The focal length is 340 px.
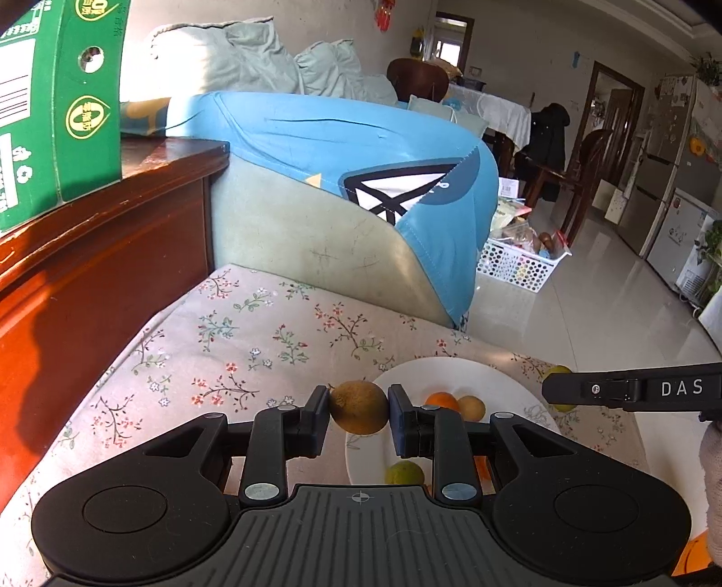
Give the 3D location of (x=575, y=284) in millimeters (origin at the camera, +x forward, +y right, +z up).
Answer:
(1414, 1045, 138)

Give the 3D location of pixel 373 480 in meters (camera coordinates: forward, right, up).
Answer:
(0.226, 0.009, -0.123)

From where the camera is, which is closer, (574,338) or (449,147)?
(449,147)

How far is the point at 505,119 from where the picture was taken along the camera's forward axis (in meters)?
1.879

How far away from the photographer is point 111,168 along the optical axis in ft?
0.595

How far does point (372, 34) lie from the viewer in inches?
54.22

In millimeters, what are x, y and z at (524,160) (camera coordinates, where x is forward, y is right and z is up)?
(1956, 1117, 1042)

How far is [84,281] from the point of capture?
0.212 m

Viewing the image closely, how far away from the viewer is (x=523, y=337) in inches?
40.03

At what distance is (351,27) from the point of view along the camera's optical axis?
1.142 metres

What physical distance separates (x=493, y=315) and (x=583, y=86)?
4.302 metres

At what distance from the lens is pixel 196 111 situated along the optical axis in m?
0.319

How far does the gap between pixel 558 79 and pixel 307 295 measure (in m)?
4.786

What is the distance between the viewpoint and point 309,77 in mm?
813

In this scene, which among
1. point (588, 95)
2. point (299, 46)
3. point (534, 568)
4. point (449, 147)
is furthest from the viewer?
point (588, 95)

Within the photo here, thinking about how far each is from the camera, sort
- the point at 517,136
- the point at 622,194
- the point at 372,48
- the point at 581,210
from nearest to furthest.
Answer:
1. the point at 372,48
2. the point at 581,210
3. the point at 517,136
4. the point at 622,194

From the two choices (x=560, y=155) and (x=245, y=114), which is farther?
(x=560, y=155)

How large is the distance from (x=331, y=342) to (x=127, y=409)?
213 mm

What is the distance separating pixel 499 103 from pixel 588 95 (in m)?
2.783

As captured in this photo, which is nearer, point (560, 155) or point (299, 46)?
point (299, 46)

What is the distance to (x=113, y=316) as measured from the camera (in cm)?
26.0

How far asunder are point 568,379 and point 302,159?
30.7 cm

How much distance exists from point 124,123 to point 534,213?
2.526m
